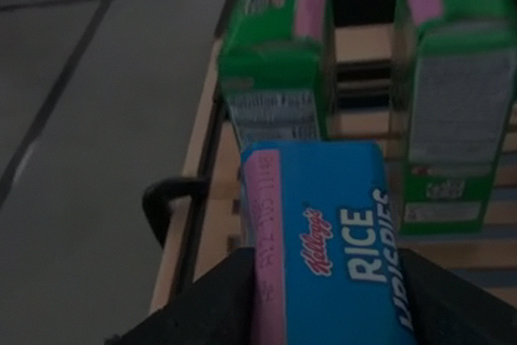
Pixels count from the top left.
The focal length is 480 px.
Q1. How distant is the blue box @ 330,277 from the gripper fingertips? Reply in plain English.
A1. approx 0.020m

